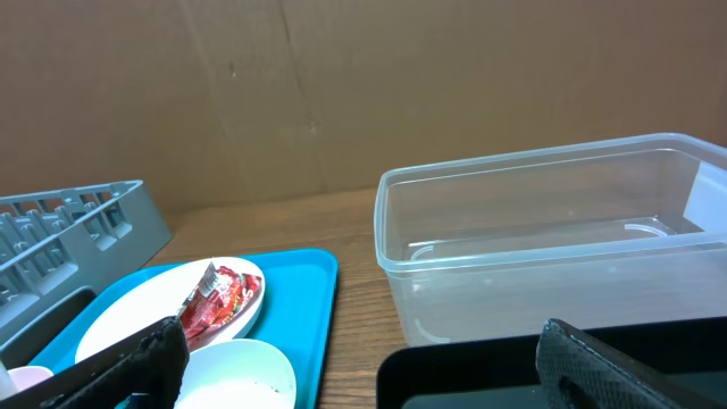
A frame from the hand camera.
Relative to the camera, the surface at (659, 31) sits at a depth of 49 centimetres.
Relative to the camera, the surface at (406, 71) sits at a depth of 54 centimetres.
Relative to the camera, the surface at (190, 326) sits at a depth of 35 centimetres.
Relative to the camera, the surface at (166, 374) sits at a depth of 9 centimetres.
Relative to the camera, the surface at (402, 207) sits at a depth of 43 centimetres.
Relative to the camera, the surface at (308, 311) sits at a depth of 38 centimetres.
